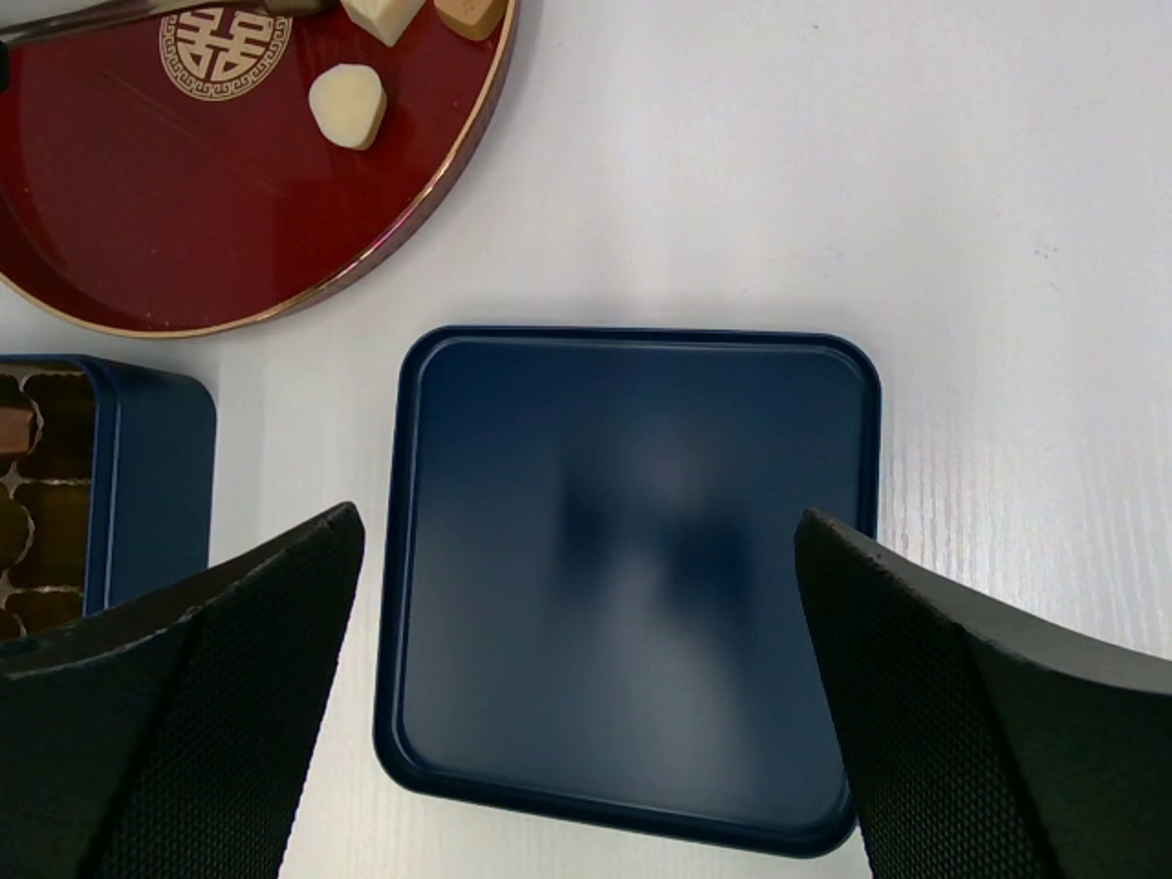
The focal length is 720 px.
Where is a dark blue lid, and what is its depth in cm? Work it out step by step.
Pixel: (596, 658)
Endpoints: (609, 824), (646, 333)
Span in pixels = sqrt((646 - 609)**2 + (824 - 333)**2) = 492 px
True span ~ 18.8 cm
Distance = focal length * true span / span in pixels = 720 * 18.8 / 492 = 27.5 cm
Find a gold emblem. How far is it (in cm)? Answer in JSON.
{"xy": [217, 54], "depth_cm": 32.8}
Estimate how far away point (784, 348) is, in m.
0.27
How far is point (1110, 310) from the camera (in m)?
0.25
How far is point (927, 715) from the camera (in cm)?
9.3
